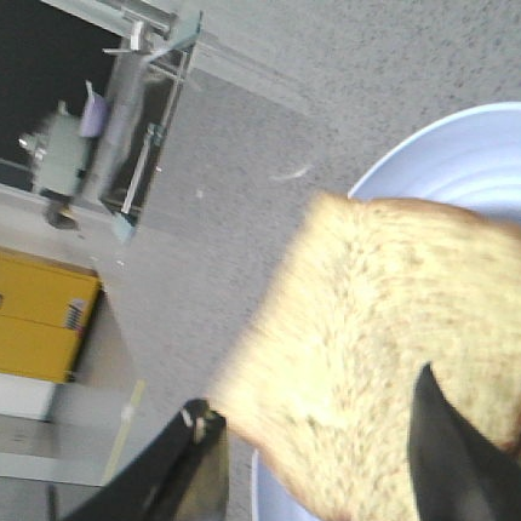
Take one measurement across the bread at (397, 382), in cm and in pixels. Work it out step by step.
True size ≈ 10.5 cm
Endpoints: (323, 520), (487, 219)
Size in the image = √((487 - 323)² + (520 - 219)²) = 343 px
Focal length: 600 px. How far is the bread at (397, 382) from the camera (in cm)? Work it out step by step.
Depth = focal length × true size / size in the image = 600 × 10.5 / 343 = 18.4 cm
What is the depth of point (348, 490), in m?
0.18
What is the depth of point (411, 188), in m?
0.26
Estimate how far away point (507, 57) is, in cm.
26.3
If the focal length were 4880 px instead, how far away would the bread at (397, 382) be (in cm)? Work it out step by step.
Depth = focal length × true size / size in the image = 4880 × 10.5 / 343 = 149.4 cm
